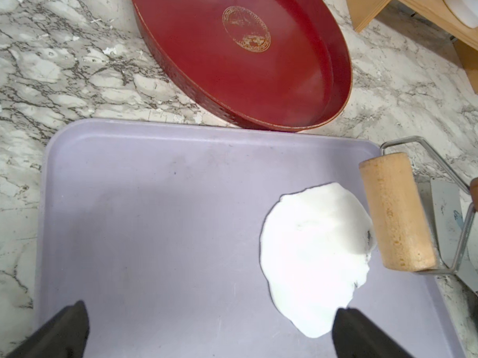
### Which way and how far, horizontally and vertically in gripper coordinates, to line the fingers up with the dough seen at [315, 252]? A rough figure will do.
10cm right, 9cm down.

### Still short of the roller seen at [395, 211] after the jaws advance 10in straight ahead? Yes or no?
No.

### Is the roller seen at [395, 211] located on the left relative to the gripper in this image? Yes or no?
No.

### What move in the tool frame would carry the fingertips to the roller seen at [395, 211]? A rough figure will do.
15cm right, 4cm down, 12cm forward.

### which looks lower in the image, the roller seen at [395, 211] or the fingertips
The fingertips.

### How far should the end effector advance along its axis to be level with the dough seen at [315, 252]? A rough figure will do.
13cm.

